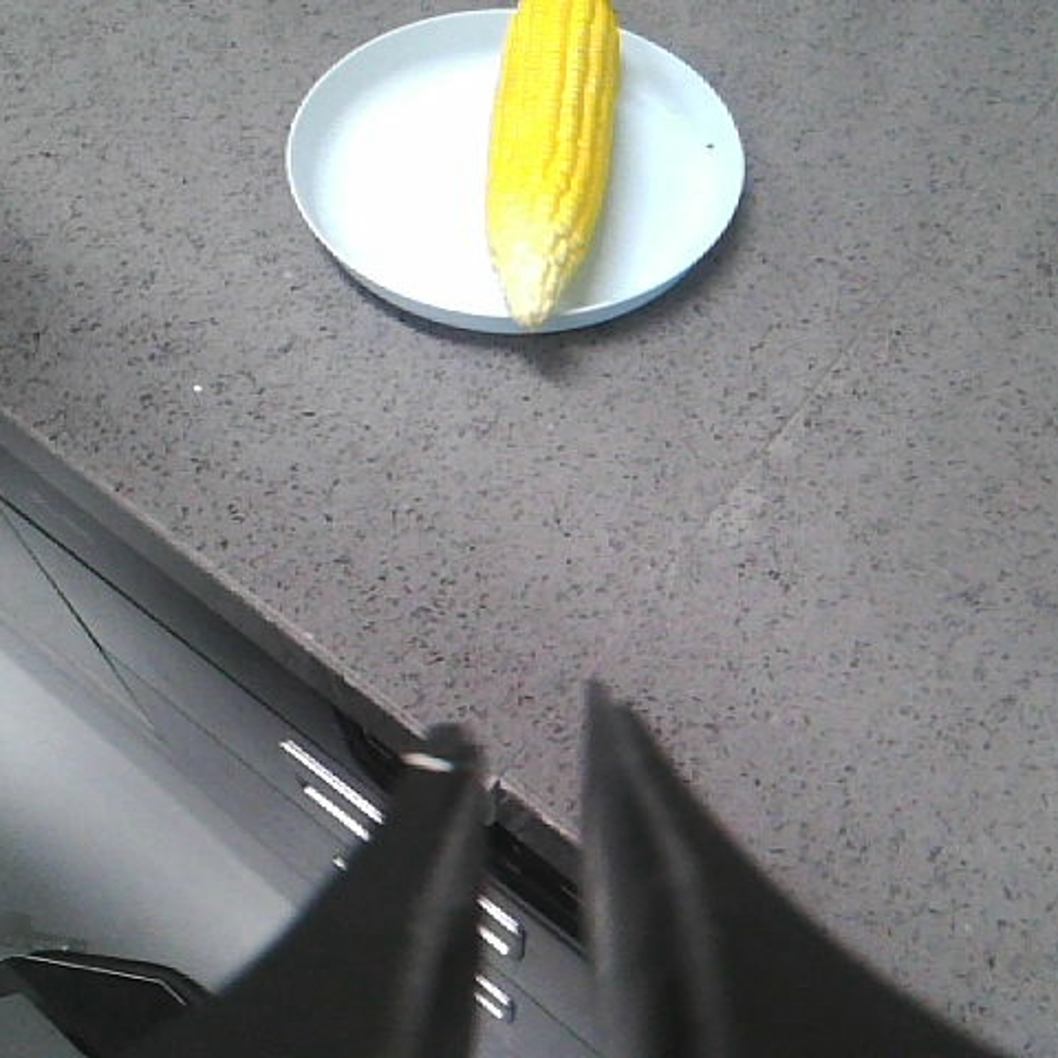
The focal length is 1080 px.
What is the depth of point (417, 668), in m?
0.34
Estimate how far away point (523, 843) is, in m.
0.33
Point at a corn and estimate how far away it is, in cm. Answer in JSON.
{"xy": [560, 65], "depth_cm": 42.0}
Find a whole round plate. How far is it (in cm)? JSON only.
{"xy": [389, 133], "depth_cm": 46.6}
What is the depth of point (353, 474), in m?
0.38
